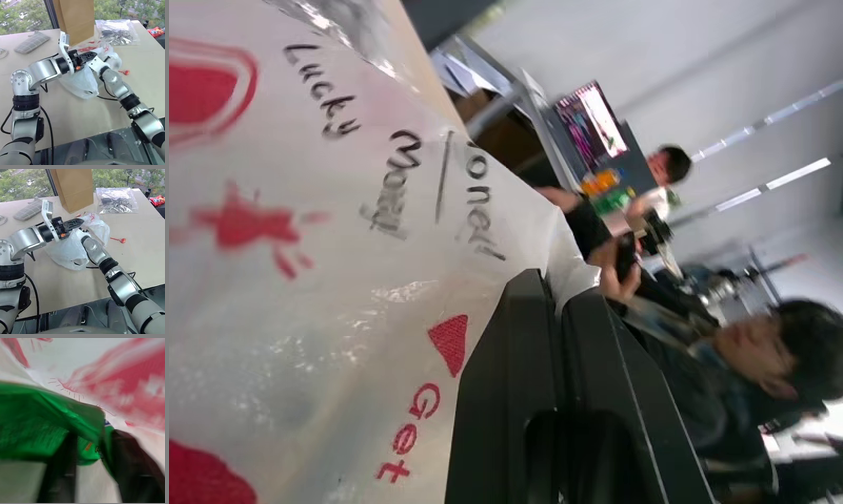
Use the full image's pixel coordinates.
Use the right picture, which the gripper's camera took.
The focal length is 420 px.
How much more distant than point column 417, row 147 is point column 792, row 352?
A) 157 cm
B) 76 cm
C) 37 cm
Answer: B
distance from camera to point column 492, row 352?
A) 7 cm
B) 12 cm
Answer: A
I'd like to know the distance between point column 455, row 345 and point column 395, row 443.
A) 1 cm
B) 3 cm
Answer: B
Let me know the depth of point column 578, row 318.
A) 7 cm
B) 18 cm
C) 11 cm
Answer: A
